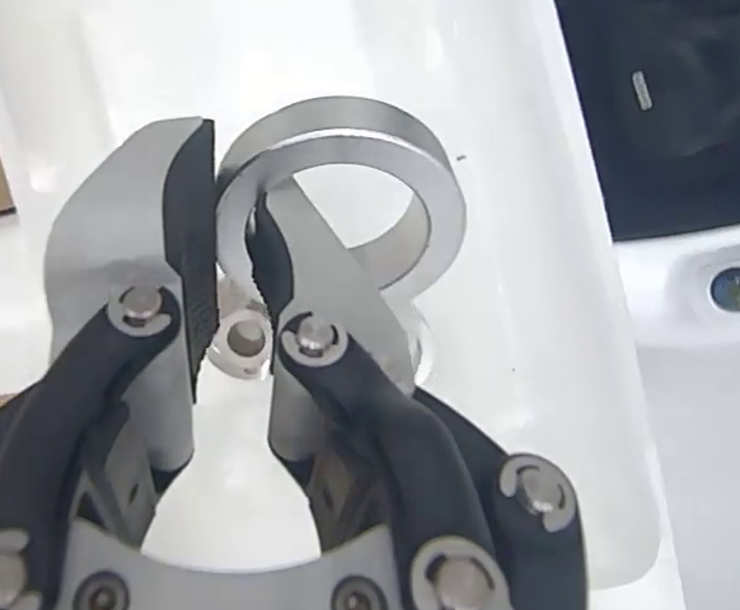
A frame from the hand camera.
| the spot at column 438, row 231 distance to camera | 0.133 meters |
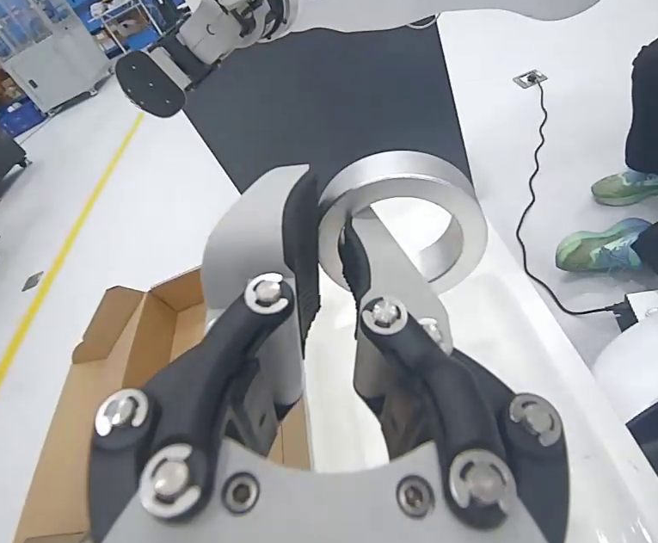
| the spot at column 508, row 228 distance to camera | 1.394 meters |
